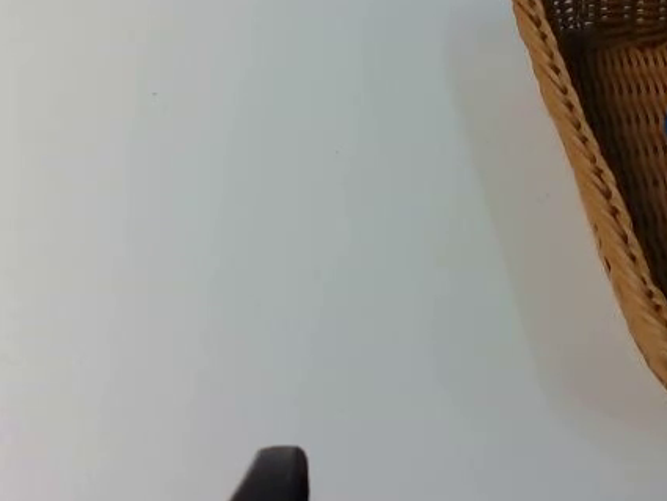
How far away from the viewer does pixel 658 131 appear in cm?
54.5

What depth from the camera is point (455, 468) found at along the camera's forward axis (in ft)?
1.396

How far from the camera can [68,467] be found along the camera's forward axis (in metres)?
0.424

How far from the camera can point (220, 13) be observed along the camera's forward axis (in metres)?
0.618

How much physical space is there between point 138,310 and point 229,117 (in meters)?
0.141

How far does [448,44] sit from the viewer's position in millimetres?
604

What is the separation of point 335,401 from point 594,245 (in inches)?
6.50

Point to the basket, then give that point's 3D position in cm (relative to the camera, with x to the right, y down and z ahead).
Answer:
(600,203), at (12.4, -2.2, 44.4)

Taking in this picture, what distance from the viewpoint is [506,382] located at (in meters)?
0.453

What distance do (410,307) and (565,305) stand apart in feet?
0.256

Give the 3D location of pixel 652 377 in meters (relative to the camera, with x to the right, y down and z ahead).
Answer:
(0.151, 0.060, 0.456)

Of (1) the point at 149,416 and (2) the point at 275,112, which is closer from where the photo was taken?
(1) the point at 149,416

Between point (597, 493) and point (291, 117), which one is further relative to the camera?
point (291, 117)

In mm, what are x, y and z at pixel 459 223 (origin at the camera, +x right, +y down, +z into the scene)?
(67, -14, 513)

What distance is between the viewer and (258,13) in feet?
2.034

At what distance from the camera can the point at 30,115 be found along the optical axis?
1.824 ft

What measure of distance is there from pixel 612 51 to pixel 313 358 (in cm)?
28.1
